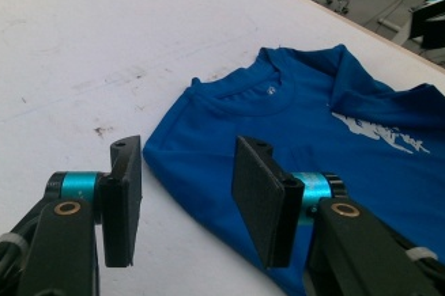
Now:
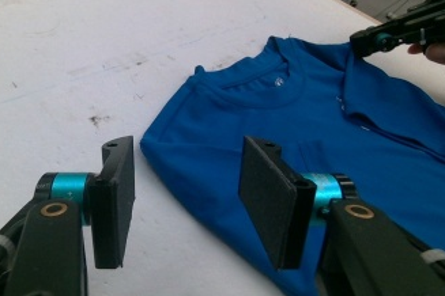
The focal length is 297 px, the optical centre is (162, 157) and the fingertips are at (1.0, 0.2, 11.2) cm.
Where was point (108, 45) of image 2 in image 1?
[109, 60]
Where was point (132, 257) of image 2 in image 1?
[139, 256]
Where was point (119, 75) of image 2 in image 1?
[120, 88]
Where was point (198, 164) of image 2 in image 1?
[196, 170]
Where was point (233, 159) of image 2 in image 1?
[228, 163]
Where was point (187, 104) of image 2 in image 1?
[185, 113]
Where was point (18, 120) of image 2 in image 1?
[28, 133]
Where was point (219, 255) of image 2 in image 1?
[219, 254]
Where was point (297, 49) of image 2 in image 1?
[287, 58]
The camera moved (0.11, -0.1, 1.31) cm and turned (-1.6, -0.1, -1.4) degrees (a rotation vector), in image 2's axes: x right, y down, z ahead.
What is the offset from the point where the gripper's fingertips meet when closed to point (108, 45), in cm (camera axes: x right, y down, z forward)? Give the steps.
Match in image 1: (109, 60)
Lens distortion: small
With the camera's turn undone = (109, 60) rotated by (1.6, 0.1, 1.4) degrees = (112, 49)
Shift in x = 112 − 108 = 4 px, too small to triangulate
Depth by eye ≈ 24.5 cm
Right of the camera = (x − centre x) × depth / focal length = (108 − 162) × 24.5 / 297 = -4.5 cm
Down from the camera = (y − centre y) × depth / focal length = (45 − 157) × 24.5 / 297 = -9.2 cm
From the fingertips = (right, down, depth) − fingertips = (-4.5, -9.2, 24.5) − (1.0, 0.2, 11.2) = (-5.5, -9.4, 13.3) cm
Would the fingertips close on that exact spot? no
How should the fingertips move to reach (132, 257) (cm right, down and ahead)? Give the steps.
Match in image 1: (139, 256)
Lens distortion: small
With the camera's turn undone = (139, 256) rotated by (1.6, 0.1, 1.4) degrees = (137, 246)
Shift in y = 246 − 257 = -11 px
Pixels from centre = 246 − 157 = 89 px
Depth = (focal length × move down − pixels from centre × move ahead) / shift = (297 × (-0.1) − 89 × 1.31) / (-11) = (-29.7 − 116.59) / (-11) = -146.29 / (-11) = 13.3 cm
Right of the camera = (x − centre x) × depth / focal length = (132 − 162) × 13.3 / 297 = -1.3 cm
Down from the camera = (y − centre y) × depth / focal length = (257 − 157) × 13.3 / 297 = 4.5 cm
From the fingertips = (right, down, depth) − fingertips = (-1.3, 4.5, 13.3) − (1.0, 0.2, 11.2) = (-2.3, 4.3, 2.1) cm
Would the fingertips close on that exact spot? no
